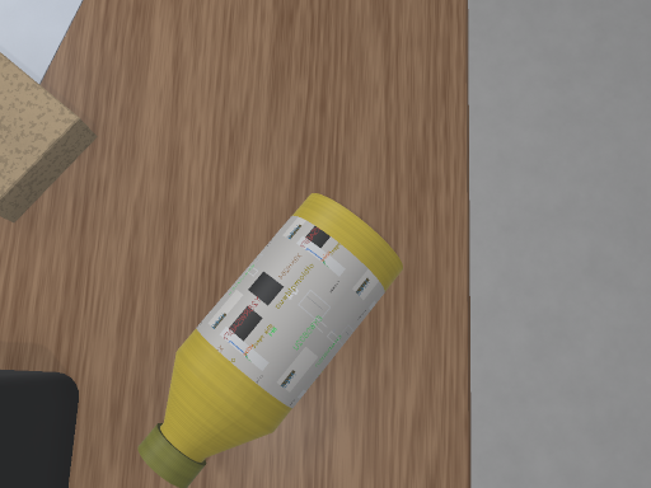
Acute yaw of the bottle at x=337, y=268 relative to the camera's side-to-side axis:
51°
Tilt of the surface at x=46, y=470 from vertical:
0°
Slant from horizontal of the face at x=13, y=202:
90°
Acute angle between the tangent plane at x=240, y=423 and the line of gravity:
45°
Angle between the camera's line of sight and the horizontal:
79°
